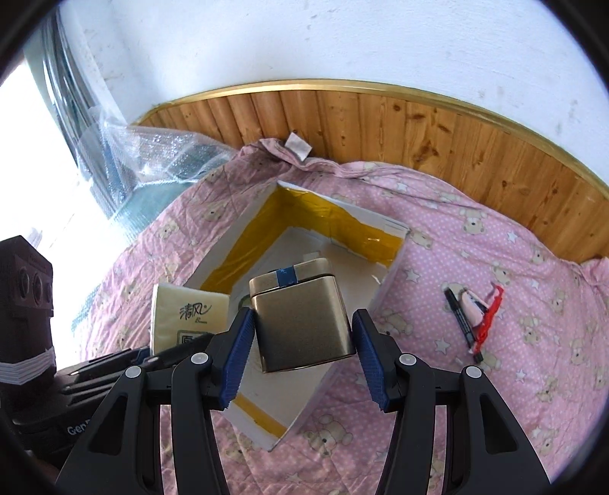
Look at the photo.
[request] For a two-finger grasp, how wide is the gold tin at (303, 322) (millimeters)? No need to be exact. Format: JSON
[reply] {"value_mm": 45}
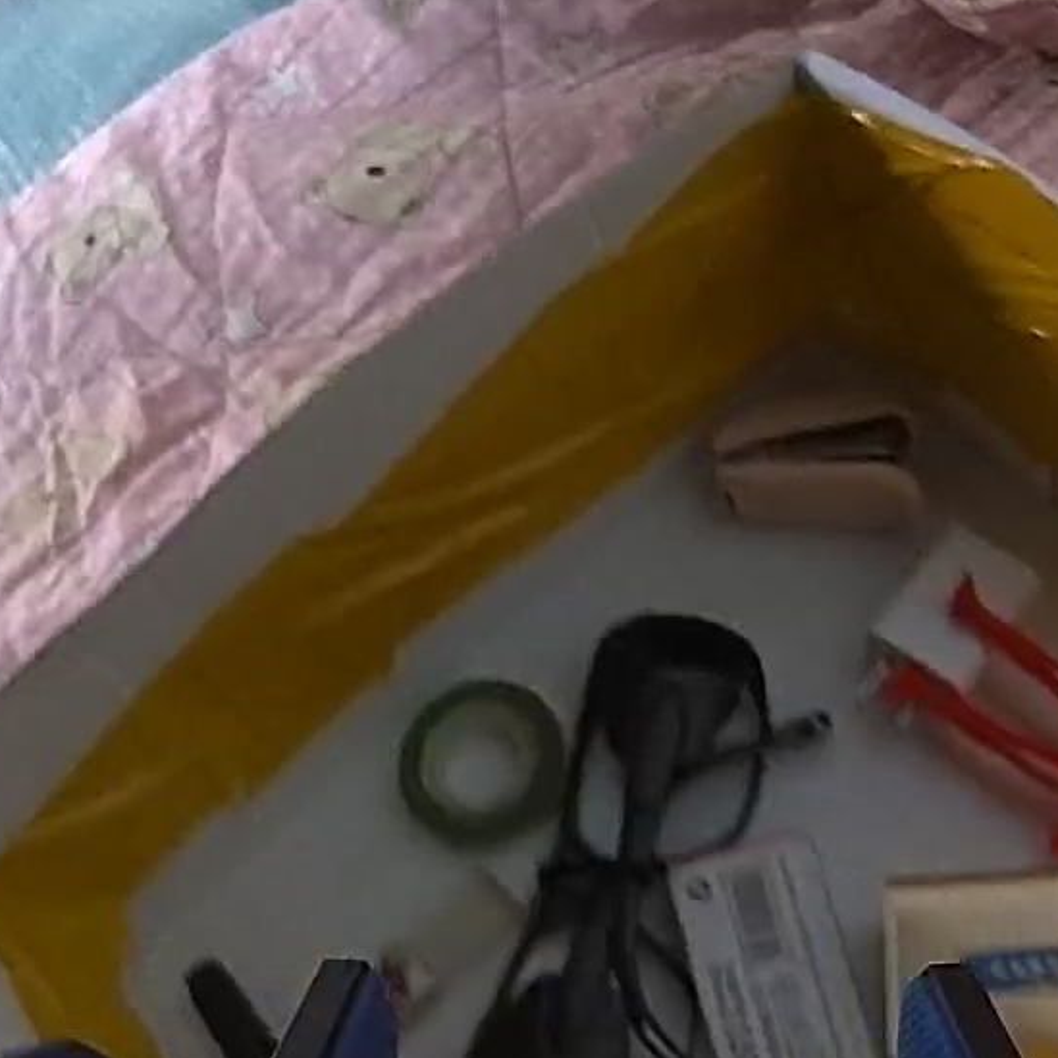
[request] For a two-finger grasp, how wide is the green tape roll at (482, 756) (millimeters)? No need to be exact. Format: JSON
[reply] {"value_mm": 48}
